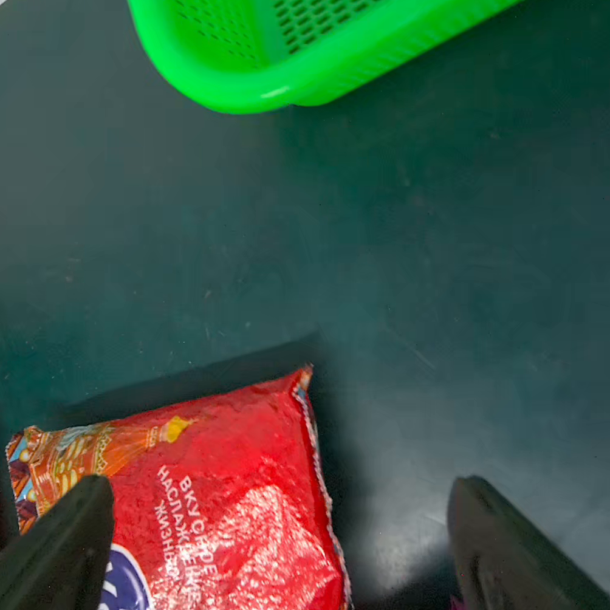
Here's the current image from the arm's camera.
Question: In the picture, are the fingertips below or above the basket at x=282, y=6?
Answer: Below.

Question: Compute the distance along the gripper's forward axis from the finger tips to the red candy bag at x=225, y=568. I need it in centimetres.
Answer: Approximately 6.7 cm.

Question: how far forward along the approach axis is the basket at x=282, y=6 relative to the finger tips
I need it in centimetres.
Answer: Approximately 25.8 cm.

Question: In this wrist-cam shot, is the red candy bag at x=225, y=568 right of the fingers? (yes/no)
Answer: No.

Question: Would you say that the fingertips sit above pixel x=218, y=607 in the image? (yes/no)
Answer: Yes.

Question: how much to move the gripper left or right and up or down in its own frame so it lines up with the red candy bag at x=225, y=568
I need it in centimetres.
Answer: Left by 2.3 cm; down by 14.4 cm.

